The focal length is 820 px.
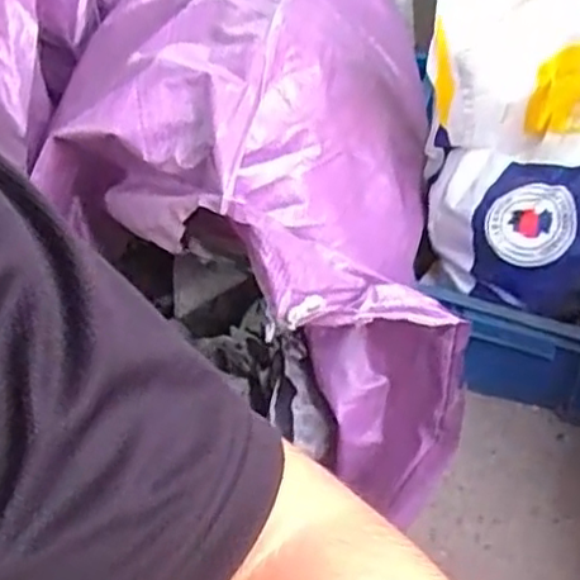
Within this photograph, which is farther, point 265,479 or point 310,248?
point 310,248

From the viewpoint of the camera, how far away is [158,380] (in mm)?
225

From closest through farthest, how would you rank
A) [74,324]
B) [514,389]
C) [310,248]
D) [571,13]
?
[74,324]
[310,248]
[571,13]
[514,389]

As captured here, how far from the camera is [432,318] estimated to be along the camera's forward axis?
606mm

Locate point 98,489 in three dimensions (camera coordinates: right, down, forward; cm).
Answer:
(-4.6, 4.8, 20.3)

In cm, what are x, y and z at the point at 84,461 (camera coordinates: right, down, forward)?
(-4.9, 4.1, 20.3)

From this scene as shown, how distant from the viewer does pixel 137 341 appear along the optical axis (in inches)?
8.78

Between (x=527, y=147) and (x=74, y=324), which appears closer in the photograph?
(x=74, y=324)

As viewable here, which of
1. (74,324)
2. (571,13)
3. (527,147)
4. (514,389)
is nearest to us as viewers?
(74,324)

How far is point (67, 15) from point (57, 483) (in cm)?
108.1

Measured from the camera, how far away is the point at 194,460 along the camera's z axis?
219 mm

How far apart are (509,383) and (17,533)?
752 millimetres

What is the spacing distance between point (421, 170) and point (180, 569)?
724mm

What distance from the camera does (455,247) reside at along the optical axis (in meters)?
0.872

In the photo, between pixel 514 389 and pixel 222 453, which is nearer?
pixel 222 453

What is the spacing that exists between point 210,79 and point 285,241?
5.18 inches

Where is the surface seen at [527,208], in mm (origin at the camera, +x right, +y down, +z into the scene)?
(233, -80, 792)

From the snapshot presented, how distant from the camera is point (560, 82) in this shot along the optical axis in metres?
0.723

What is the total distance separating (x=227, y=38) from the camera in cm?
68.4

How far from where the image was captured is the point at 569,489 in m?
0.843

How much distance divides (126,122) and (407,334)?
0.270 metres

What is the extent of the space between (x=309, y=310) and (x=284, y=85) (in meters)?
0.221

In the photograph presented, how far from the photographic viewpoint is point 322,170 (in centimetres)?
68.0
